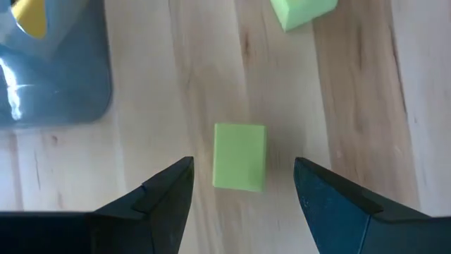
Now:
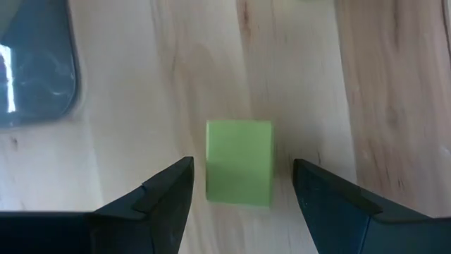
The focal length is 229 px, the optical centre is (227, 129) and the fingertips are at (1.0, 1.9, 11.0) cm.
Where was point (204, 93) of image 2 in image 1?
[212, 103]
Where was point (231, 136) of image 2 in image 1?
[233, 135]
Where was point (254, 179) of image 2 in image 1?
[250, 170]
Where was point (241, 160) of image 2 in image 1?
[241, 153]
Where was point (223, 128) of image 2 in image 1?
[228, 129]
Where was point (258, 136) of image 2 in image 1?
[254, 137]
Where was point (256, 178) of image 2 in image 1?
[252, 169]
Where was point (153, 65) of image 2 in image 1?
[172, 80]
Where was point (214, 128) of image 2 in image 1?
[221, 130]
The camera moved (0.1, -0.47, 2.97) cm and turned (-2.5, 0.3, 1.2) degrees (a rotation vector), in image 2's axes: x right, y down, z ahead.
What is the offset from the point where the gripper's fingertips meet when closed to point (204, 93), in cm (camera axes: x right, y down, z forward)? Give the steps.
In image 1: (212, 103)
Lens distortion: small
With the camera's turn undone = (212, 103) rotated by (2.5, -0.3, -1.2) degrees = (210, 93)
Shift in x = 210 - 204 = 6 px, too small to triangulate
Estimated depth ~ 11.6 cm
Right of the camera = (x - centre x) * depth / focal length = (204 - 227) * 11.6 / 229 = -1.2 cm
Down from the camera = (y - centre y) * depth / focal length = (93 - 129) * 11.6 / 229 = -1.8 cm
From the fingertips = (right, down, depth) - fingertips = (-1.2, -1.8, 11.6) - (1.0, 1.9, 11.0) = (-2.2, -3.7, 0.6) cm
If I closed now, would that point be between the fingertips? no
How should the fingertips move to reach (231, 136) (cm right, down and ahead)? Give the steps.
In image 1: (233, 135)
Lens distortion: small
With the camera's turn undone = (233, 135) rotated by (2.5, -0.3, -1.2) degrees = (232, 125)
Shift in y = 125 - 136 = -11 px
Pixels from centre = 125 - 129 = -4 px
Depth = (focal length * move down - pixels from centre * move ahead) / shift = (229 * (-0.47) - (-4) * 2.97) / (-11) = (-107.63 - (-11.88)) / (-11) = -95.75 / (-11) = 8.7 cm
Right of the camera = (x - centre x) * depth / focal length = (231 - 227) * 8.7 / 229 = 0.2 cm
Down from the camera = (y - centre y) * depth / focal length = (136 - 129) * 8.7 / 229 = 0.3 cm
From the fingertips = (right, down, depth) - fingertips = (0.2, 0.3, 8.7) - (1.0, 1.9, 11.0) = (-0.8, -1.6, -2.3) cm
If I closed now, would that point be between the fingertips? no
